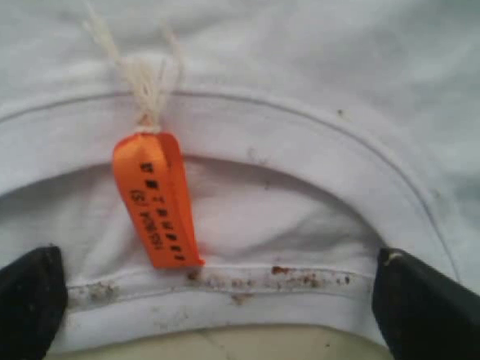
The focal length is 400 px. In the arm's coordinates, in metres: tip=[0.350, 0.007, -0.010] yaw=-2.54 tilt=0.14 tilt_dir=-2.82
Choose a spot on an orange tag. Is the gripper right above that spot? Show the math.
Orange tag: pixel (157, 200)
Spot straight below the gripper: (217, 252)
Gap right in the picture ≈ -0.018 m
Gap up in the picture ≈ 0.028 m
Picture right, in the arm's axes = (cos(yaw), sin(yaw)) = (cos(-2.54), sin(-2.54)) = (-0.824, -0.566)
Picture up, in the arm's axes = (-sin(yaw), cos(yaw)) = (0.566, -0.824)
Move = gap right * picture right + gap up * picture up = -0.018 * (-0.824, -0.566) + 0.028 * (0.566, -0.824) = (0.031, -0.013) m
Target = tip + move = (0.350, 0.007) + (0.031, -0.013) = (0.381, -0.006) m
Distance to move = sqrt(0.031^2 + (-0.013)^2) = 0.034 m
Lined up (within 0.02 m)? 0.034 >= 0.02, so no
